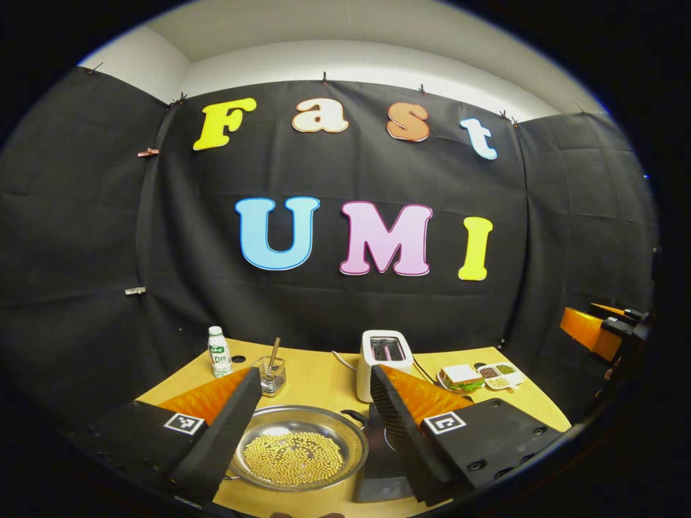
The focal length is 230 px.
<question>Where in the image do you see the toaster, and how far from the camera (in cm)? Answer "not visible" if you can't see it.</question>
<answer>384,354, 55.1 cm</answer>
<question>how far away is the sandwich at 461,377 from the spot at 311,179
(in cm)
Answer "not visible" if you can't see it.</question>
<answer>95.8 cm</answer>
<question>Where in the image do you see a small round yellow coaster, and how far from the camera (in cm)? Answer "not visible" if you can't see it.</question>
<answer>not visible</answer>
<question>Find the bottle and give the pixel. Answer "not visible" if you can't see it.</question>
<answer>219,352</answer>
